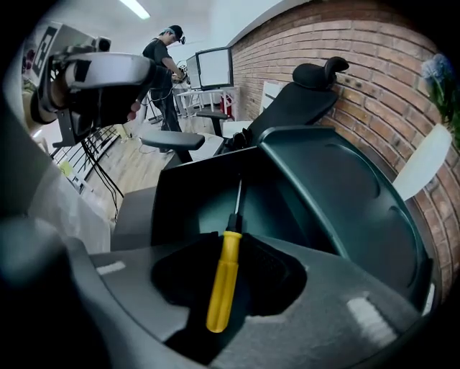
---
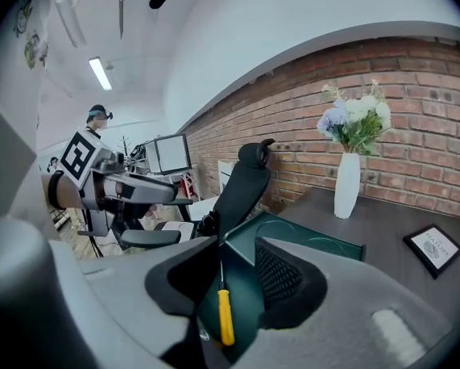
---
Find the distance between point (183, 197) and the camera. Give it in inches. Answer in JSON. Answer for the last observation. {"estimate_in": 100.8}
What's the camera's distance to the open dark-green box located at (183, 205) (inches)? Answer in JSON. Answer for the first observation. {"estimate_in": 5.2}
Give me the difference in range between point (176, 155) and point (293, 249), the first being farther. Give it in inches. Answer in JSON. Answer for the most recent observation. {"estimate_in": 49.5}
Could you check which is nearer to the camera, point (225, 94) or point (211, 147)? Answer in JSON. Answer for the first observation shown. {"estimate": "point (211, 147)"}
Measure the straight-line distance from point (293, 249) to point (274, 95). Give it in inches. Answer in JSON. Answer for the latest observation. {"estimate_in": 30.4}
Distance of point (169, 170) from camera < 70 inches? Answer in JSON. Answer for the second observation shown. {"estimate": true}
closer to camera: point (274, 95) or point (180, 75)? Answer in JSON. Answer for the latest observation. {"estimate": "point (274, 95)"}
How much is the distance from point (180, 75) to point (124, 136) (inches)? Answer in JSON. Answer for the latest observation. {"estimate_in": 98.4}
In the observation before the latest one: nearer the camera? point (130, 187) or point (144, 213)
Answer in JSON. {"estimate": "point (144, 213)"}
